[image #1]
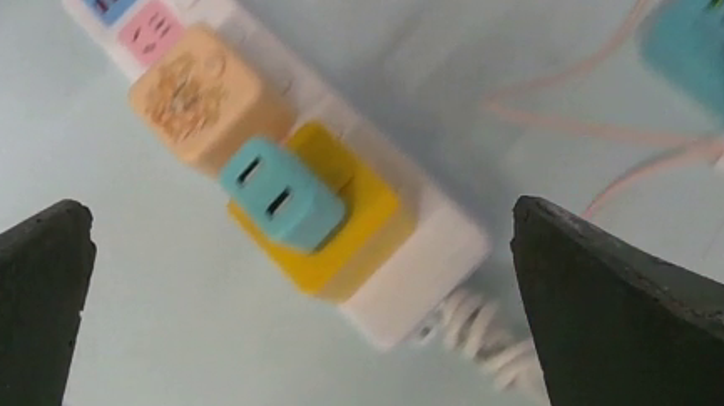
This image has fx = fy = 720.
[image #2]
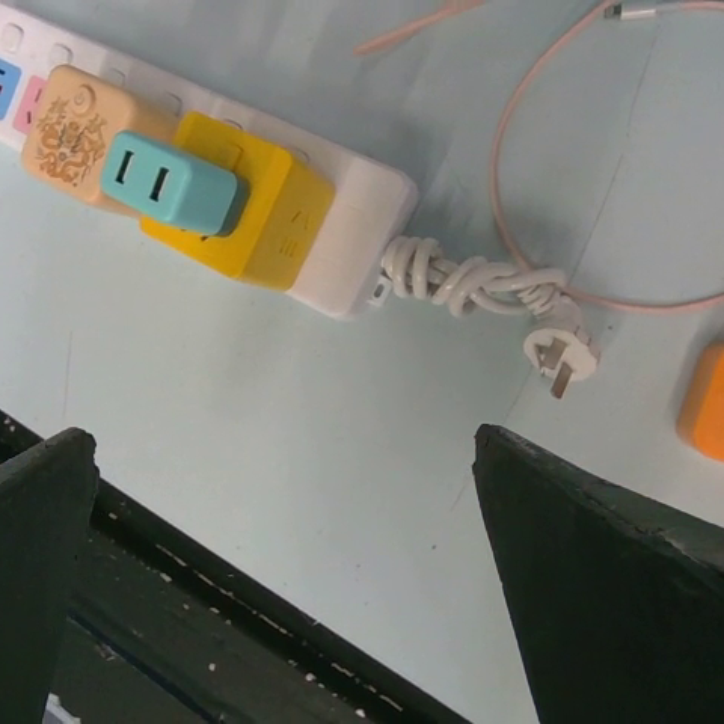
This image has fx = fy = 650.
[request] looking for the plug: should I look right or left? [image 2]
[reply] right
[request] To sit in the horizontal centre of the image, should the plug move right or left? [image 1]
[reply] right
